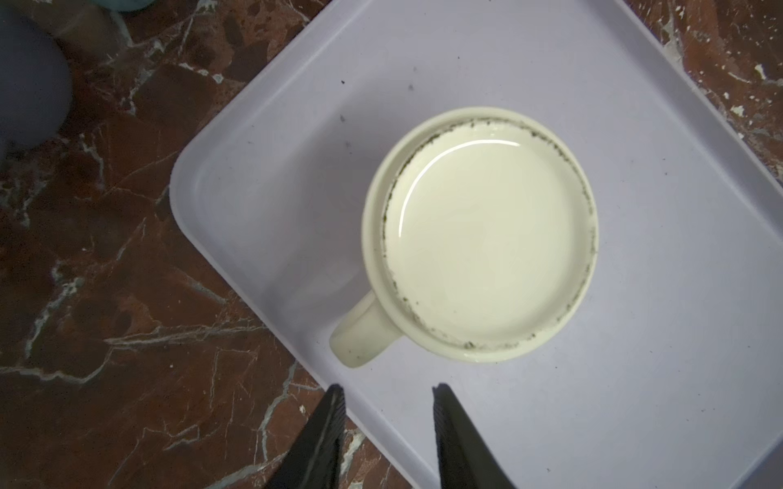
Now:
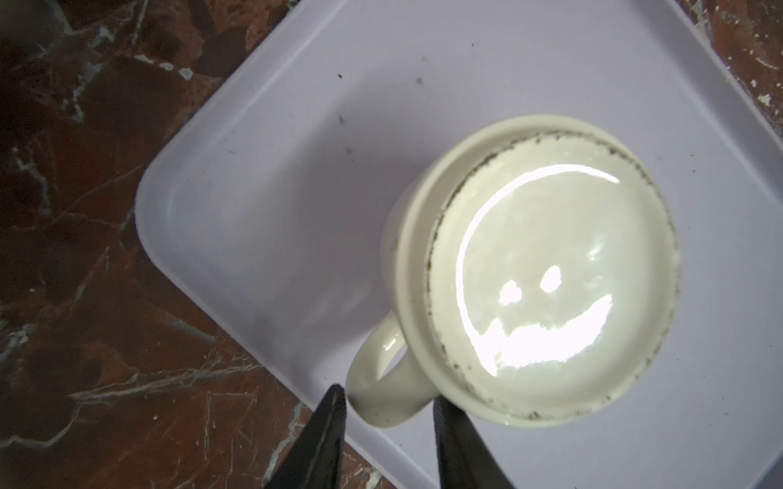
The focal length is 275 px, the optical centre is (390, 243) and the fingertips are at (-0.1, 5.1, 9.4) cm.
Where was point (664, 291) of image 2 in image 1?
[582, 249]
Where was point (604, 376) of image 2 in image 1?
[531, 318]
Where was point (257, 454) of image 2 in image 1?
[254, 407]
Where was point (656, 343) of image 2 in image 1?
[575, 292]
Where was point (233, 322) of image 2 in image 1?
[242, 285]
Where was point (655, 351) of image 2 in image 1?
[574, 298]
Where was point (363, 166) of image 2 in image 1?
[359, 158]
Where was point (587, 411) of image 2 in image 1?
[515, 345]
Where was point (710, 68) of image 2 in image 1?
[677, 80]
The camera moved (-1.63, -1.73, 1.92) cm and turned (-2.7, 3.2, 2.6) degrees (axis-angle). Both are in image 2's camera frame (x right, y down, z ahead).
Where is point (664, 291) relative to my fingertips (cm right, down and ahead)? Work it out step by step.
Match in image 1: (582, 249)
Lens distortion: small
Without the rotation = (582, 249) rotated by (2.7, -3.2, -2.6) degrees = (560, 228)
Parallax in x = 560 - 664 = -104 px
Pixels from centre = 560 - 390 = 170 px
Depth = (focal length × move right - pixels from centre × move ahead) / parallax = (275 × (-1.63) - 170 × 1.92) / (-104) = (-448.25 - 326.4) / (-104) = -774.65 / (-104) = 7.4 cm
Right of the camera = (x - centre x) × depth / focal length = (664 - 390) × 7.4 / 275 = 7.4 cm
Down from the camera = (y - centre y) × depth / focal length = (291 - 243) × 7.4 / 275 = 1.3 cm
Offset = (right, down, depth) - fingertips = (7.4, 1.3, 7.4) - (-0.1, 5.1, 9.4) = (7.5, -3.8, -2.0) cm
Would closing now pinch that exact spot? no
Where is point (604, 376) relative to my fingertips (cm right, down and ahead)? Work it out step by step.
Match in image 1: (531, 318)
Lens distortion: small
Without the rotation = (531, 318) rotated by (2.7, -3.2, -2.6) degrees = (514, 297)
Parallax in x = 514 - 604 = -90 px
Pixels from centre = 514 - 390 = 124 px
Depth = (focal length × move right - pixels from centre × move ahead) / parallax = (275 × (-1.63) - 124 × 1.92) / (-90) = (-448.25 - 238.08) / (-90) = -686.33 / (-90) = 7.6 cm
Right of the camera ≈ 6.0 cm
Down from the camera ≈ 3.5 cm
Offset = (right, down, depth) - fingertips = (6.0, 3.5, 7.6) - (-0.1, 5.1, 9.4) = (6.1, -1.6, -1.8) cm
Would closing now pinch that exact spot? no
